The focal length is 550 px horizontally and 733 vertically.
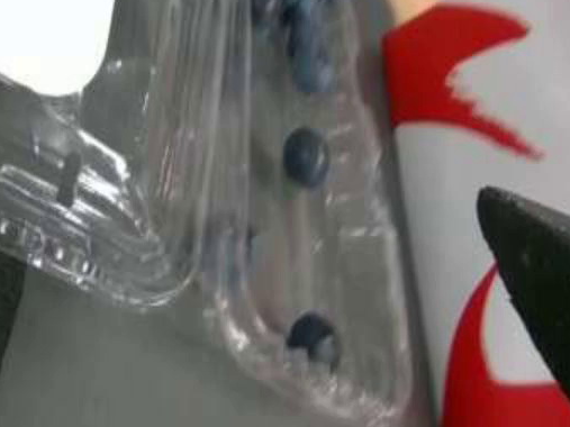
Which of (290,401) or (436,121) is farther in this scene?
(436,121)

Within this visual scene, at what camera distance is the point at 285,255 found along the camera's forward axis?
0.222 meters

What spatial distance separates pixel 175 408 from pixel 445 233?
248 millimetres

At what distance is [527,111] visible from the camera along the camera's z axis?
1.146ft

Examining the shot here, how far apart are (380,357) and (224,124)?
0.410 ft

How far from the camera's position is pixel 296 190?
0.243 meters

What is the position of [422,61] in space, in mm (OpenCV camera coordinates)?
(95, -81, 407)

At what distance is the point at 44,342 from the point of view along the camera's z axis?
11.6cm

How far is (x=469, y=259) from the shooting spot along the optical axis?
346mm

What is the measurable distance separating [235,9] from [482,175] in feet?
0.616

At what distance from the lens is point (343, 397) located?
23.0cm

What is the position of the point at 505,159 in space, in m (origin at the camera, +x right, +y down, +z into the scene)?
(0.129, -0.025, 0.350)

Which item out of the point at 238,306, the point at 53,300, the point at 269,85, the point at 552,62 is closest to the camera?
the point at 53,300

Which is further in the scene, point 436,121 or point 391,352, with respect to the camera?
point 436,121

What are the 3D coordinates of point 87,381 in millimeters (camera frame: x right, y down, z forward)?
(-46, 29, 124)

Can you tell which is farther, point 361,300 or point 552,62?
point 552,62

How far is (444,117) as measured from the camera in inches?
15.08

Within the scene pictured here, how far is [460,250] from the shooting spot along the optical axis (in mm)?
352

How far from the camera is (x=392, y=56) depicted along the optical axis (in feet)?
1.402

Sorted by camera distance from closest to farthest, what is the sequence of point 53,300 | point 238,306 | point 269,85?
point 53,300 < point 238,306 < point 269,85

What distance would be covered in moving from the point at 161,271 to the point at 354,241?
147 mm

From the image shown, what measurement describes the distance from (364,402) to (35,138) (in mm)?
171

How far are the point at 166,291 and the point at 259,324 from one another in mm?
47
